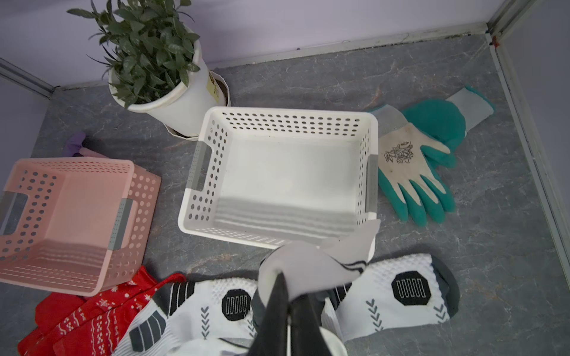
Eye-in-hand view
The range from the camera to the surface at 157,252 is 395 millimetres.
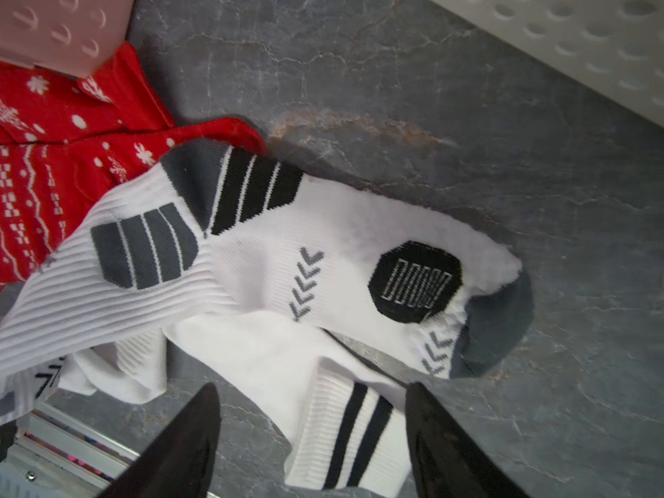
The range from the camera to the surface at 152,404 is 213 millimetres.
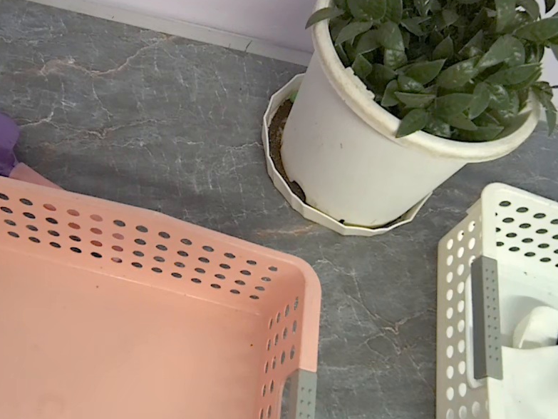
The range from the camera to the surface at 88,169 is 386 millimetres.
